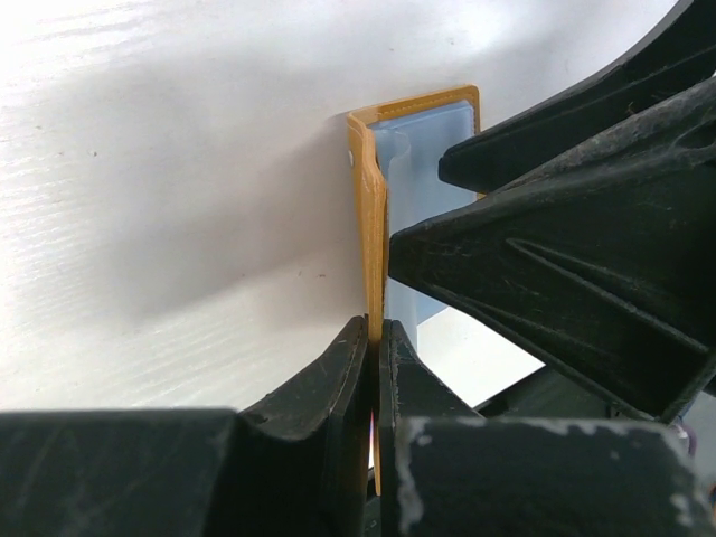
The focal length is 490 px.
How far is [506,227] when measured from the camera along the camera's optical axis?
116 millimetres

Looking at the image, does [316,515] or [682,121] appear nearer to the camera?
[316,515]

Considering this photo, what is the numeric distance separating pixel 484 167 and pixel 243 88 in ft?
0.312

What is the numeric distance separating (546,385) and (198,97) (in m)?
0.275

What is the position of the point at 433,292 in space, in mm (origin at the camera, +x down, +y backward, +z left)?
(7, -131, -21)

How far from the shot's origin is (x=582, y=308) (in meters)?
0.116

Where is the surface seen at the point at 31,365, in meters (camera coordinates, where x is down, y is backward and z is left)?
(0.034, -0.176, 0.113)

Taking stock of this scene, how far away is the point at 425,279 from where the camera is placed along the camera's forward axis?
13.2 centimetres

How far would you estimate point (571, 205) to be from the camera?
0.107 m

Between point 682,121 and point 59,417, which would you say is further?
point 682,121

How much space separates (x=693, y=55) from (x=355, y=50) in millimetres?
119

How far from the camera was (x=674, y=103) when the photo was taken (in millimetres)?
97

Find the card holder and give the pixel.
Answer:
(368, 235)

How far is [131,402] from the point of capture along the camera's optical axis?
0.642 ft

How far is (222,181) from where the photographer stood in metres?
0.185

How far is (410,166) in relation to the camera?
0.661 ft

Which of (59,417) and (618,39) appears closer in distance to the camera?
(59,417)

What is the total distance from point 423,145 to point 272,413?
0.496 feet
